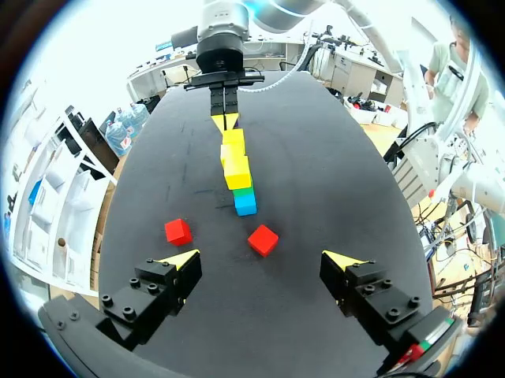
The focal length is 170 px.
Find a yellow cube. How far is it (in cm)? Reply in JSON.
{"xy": [237, 173], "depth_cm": 19.6}
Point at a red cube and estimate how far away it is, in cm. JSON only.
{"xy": [263, 240], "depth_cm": 21.3}
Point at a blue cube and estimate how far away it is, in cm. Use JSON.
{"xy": [245, 202], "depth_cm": 24.2}
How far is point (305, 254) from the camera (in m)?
0.228
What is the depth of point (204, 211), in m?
0.271
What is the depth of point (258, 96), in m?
0.479
